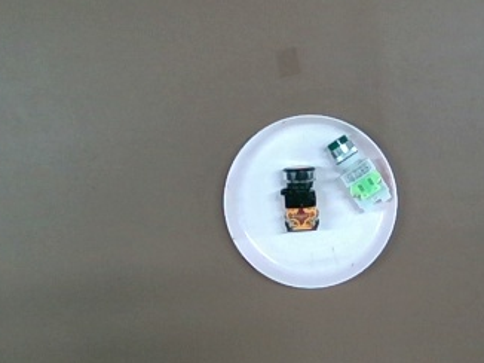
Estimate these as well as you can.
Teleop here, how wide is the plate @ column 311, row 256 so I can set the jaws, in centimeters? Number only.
18.7

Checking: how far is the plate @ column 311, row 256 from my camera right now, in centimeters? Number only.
63.1

